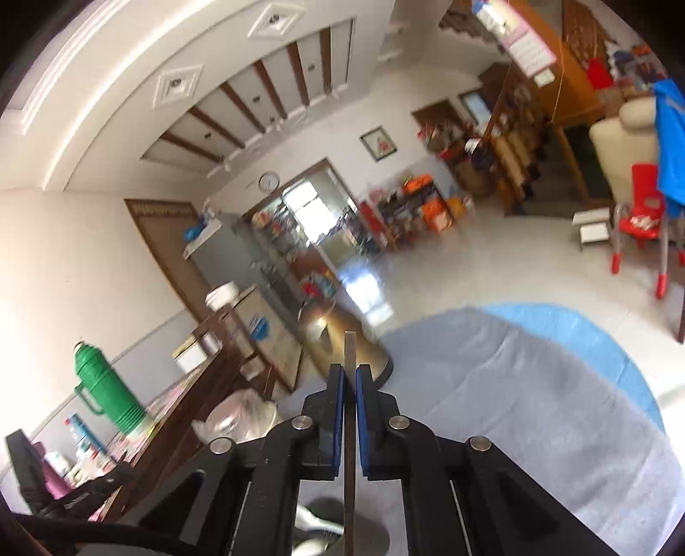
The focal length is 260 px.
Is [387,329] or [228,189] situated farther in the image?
[228,189]

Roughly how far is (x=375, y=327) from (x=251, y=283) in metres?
1.467

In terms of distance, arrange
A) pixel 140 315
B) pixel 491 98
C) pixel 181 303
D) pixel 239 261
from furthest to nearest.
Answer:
pixel 491 98, pixel 239 261, pixel 181 303, pixel 140 315

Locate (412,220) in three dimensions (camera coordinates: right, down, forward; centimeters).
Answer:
(109.4, -132.9, 407.7)

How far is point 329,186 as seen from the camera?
14.224 ft

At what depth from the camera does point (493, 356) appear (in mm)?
407

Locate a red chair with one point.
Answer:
(642, 223)

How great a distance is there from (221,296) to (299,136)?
3320mm

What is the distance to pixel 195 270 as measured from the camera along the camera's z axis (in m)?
2.696

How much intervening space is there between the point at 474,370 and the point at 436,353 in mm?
120

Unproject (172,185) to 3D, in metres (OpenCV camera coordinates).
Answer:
(-2.348, -1.573, 2.736)

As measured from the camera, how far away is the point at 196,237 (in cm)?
260.6

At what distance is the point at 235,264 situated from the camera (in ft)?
8.954

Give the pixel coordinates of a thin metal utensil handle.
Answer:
(350, 428)

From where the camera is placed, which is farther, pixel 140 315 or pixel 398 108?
pixel 398 108

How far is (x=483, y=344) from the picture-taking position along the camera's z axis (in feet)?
1.484

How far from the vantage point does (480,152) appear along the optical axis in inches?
87.52

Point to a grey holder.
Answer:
[364,535]

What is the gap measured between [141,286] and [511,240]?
3.358m

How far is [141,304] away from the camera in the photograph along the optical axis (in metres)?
1.682
